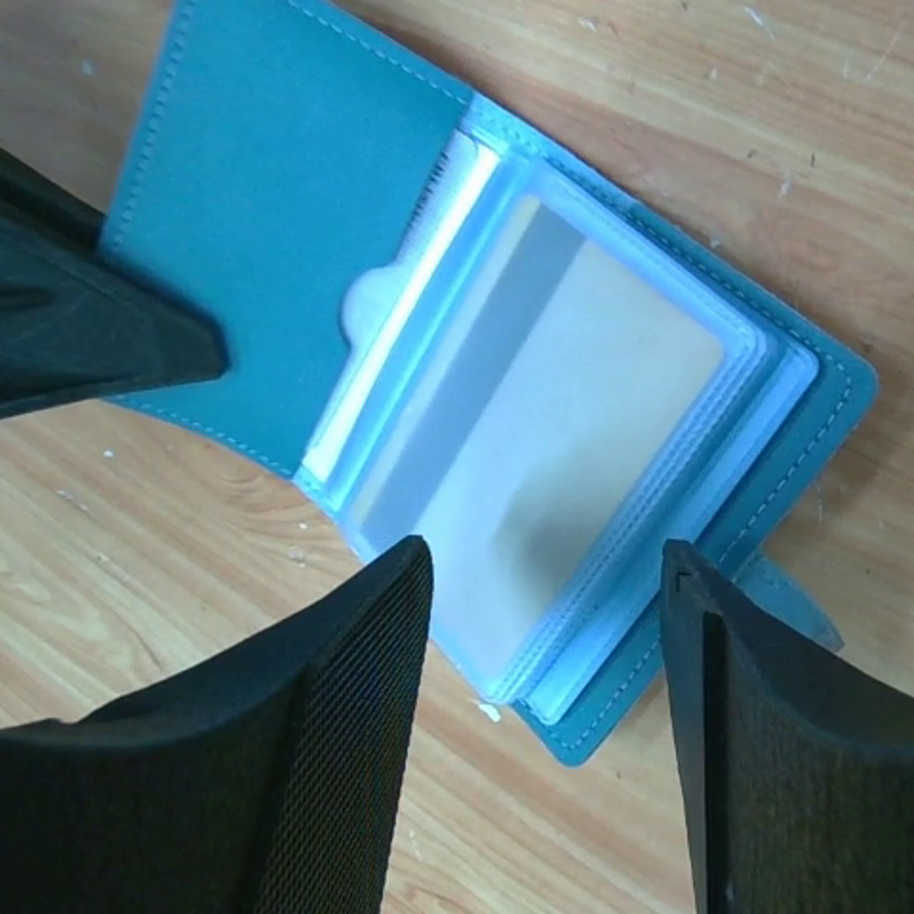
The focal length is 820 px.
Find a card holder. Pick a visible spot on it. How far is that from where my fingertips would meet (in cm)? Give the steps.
Where the fingertips would meet: pixel (546, 560), depth ~ 14.9 cm
Card holder: pixel (522, 381), depth ~ 16.5 cm
Forward = object depth - fingertip depth = 16.5 - 14.9 = 1.6 cm
Right of the fingertips ~ -0.5 cm
Down from the fingertips ~ -3.4 cm
Distance = sqrt(forward**2 + right**2 + down**2) = sqrt(1.6**2 + (-0.5)**2 + (-3.4)**2) = 3.8 cm
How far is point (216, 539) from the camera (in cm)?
22.4
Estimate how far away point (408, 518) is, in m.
0.183
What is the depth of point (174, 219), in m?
0.176
